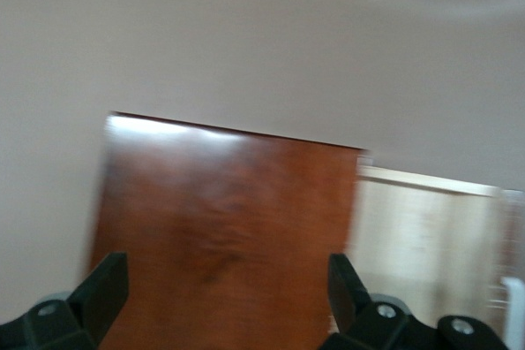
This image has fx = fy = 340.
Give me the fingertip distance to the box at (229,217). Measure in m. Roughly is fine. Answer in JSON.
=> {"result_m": 0.15}
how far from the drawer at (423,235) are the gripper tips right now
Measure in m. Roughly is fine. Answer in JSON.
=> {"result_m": 0.29}
